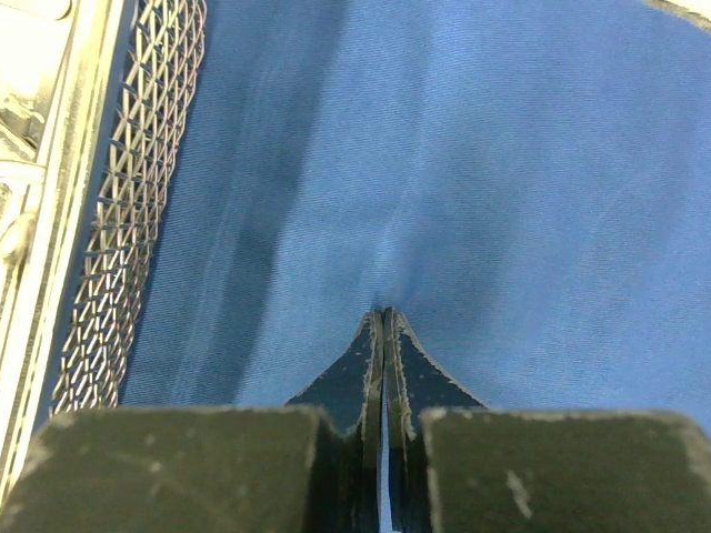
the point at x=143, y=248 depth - 138 mm.
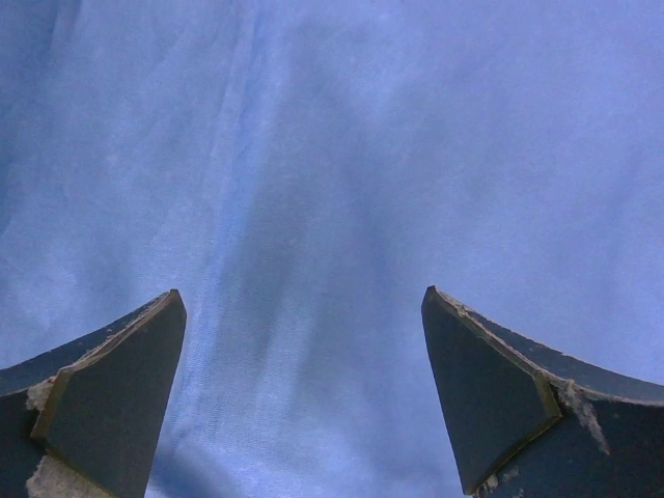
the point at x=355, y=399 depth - 216 mm.
